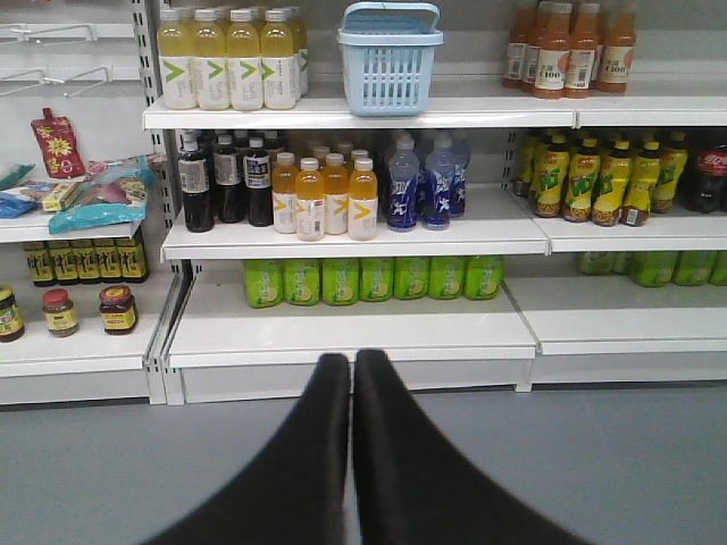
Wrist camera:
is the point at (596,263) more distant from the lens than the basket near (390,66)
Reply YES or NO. YES.
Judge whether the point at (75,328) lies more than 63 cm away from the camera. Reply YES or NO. YES.
